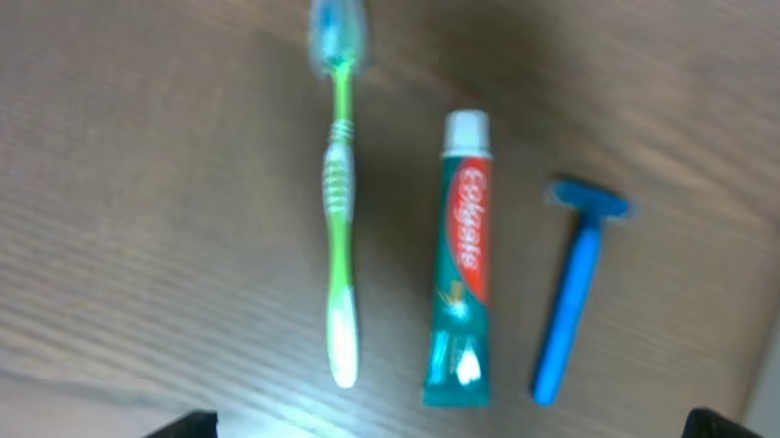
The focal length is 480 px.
**Question:** Before the grasp: does the toothpaste tube fit within a 5.8 cm grip aperture?
Options: Yes | No
**Answer:** Yes

**Question:** Can u tell how long the toothpaste tube is
Options: 2 cm | 3 cm | 7 cm | 15 cm
**Answer:** 15 cm

